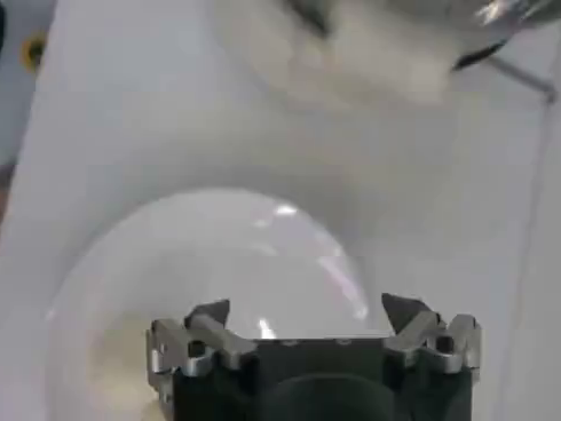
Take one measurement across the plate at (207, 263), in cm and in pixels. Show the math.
Real span: about 28.2 cm
Edges: (48, 347), (338, 244)
Span in pixels = sqrt((338 - 48)^2 + (347 - 244)^2) = 308 px
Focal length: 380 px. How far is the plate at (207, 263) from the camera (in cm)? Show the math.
Depth = focal length * real span / span in pixels = 380 * 28.2 / 308 = 34.8 cm
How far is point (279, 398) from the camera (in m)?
0.11
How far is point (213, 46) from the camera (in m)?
0.38
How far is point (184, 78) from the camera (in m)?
0.37
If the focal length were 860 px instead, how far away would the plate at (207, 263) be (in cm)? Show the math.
Depth = focal length * real span / span in pixels = 860 * 28.2 / 308 = 78.7 cm
